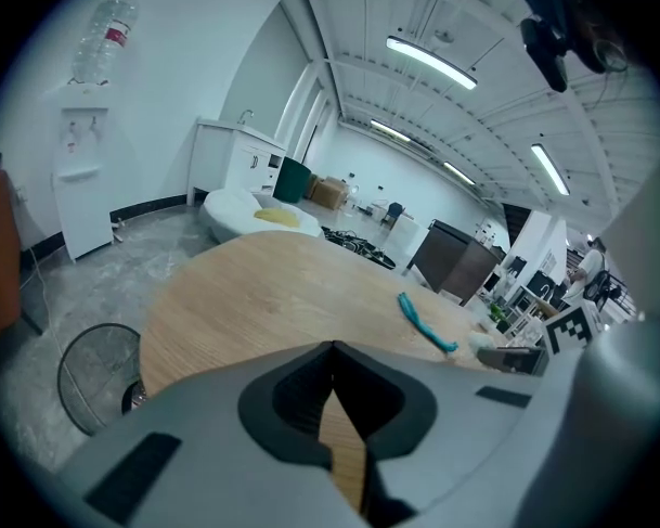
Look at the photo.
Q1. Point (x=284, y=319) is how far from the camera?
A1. About 19.3 centimeters.

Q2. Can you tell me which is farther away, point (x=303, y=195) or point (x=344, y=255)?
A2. Point (x=303, y=195).

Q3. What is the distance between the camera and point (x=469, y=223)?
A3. About 486.9 centimeters.

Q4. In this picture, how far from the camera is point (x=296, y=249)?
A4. About 35.4 centimeters.

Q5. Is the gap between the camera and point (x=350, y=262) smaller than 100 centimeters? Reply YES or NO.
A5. YES.

